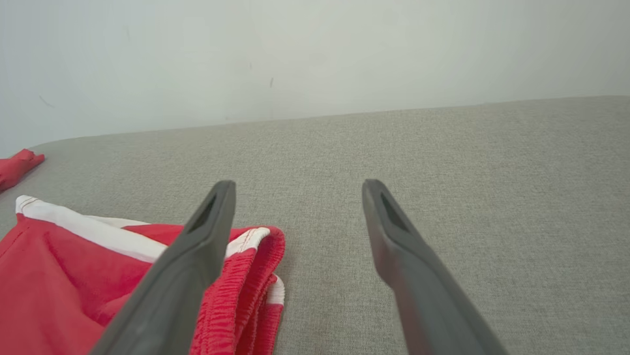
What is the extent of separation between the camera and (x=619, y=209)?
233 mm

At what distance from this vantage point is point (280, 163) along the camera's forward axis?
340 millimetres

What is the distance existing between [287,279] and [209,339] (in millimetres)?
84

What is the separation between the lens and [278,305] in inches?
8.12

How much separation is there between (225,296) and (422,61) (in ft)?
1.60

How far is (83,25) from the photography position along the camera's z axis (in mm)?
577

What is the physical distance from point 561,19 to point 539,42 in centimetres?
4.0

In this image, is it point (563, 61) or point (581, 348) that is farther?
point (563, 61)

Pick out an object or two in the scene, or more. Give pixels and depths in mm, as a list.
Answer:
- gathered elastic waistband (246, 292): 189 mm

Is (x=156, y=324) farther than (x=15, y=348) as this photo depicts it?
No

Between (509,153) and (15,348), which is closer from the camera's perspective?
(15,348)

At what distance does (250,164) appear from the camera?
1.144 ft

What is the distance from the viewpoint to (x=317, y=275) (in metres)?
0.23

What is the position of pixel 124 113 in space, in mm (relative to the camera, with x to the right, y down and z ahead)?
(-420, -141, 682)

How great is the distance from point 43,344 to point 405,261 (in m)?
0.24

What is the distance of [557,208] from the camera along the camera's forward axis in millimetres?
241

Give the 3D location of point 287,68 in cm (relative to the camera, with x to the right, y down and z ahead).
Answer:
(-4.9, -19.6, 56.6)

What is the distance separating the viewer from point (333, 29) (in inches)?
20.11
